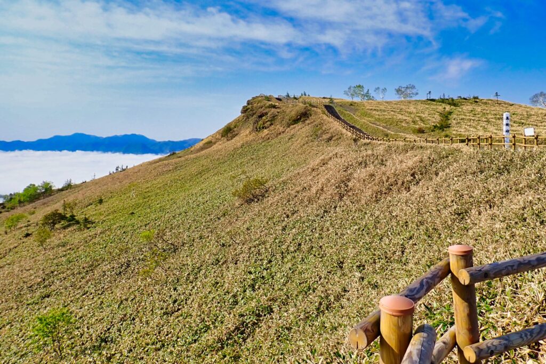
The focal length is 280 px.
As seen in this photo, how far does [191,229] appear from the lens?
29828mm

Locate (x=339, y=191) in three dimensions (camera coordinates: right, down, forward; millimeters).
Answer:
(6245, 903, 26172)

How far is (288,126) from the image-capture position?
215 ft

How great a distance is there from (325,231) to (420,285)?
17.1 meters

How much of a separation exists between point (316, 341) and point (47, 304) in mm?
23367

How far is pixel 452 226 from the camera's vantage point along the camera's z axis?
14.9 meters

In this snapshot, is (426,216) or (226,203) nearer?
(426,216)

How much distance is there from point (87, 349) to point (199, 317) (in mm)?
6711

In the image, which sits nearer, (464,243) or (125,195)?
(464,243)

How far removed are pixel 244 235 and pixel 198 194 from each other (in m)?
19.4

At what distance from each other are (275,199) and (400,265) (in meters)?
17.8

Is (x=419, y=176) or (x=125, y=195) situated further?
(x=125, y=195)

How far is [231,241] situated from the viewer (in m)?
24.3

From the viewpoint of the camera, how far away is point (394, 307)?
9.26 ft

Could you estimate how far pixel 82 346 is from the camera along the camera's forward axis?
16141mm

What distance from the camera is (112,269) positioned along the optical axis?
2539 cm

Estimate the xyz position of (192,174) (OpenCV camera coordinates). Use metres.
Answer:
(-15.74, -1.46, 54.56)

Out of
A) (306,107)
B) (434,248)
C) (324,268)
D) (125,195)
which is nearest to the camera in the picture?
(434,248)

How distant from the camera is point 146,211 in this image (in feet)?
133

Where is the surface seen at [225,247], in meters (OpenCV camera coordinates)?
(-4.05, 5.57, 23.61)

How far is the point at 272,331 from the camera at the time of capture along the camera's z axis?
12.3 meters

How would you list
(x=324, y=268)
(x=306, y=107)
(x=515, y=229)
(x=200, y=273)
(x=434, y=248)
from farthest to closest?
1. (x=306, y=107)
2. (x=200, y=273)
3. (x=324, y=268)
4. (x=434, y=248)
5. (x=515, y=229)

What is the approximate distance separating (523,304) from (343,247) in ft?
36.2
